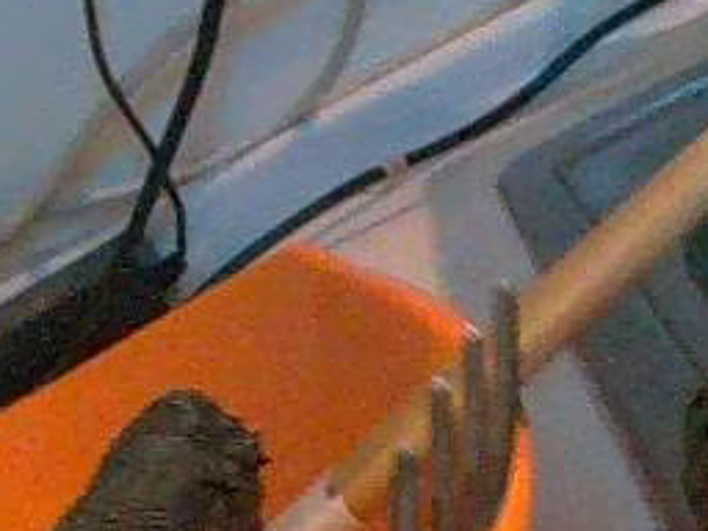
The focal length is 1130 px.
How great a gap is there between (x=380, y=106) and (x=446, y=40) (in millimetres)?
38

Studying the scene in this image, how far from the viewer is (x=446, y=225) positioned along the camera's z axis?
0.396m

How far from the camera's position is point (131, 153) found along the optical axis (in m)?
0.460

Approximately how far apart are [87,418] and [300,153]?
0.237 m

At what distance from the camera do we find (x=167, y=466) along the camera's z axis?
0.088 m

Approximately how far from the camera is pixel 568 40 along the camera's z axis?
0.456 meters

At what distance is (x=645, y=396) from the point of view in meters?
0.250

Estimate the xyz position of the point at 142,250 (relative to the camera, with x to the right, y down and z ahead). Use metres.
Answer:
(-0.084, -0.005, 0.454)

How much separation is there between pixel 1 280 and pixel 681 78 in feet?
0.945

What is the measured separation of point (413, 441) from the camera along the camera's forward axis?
130mm

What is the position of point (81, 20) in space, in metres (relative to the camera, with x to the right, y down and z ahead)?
(-0.104, -0.092, 0.440)

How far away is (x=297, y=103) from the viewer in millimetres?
469

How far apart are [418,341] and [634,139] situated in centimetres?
22.3

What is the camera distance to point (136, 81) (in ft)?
1.465

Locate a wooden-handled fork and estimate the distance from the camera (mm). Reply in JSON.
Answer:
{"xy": [427, 501], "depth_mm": 125}
